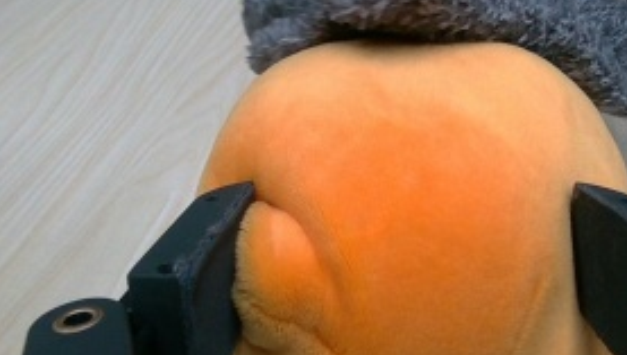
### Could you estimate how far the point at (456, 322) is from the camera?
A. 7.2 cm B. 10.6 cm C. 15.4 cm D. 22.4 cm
A

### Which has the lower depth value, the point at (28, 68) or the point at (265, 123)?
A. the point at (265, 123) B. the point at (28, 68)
A

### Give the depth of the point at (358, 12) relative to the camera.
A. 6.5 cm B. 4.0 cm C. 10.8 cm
C

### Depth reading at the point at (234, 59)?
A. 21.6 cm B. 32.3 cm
B

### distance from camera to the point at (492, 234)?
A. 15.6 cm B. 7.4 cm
B

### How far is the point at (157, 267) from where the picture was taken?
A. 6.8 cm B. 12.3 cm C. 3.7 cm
A

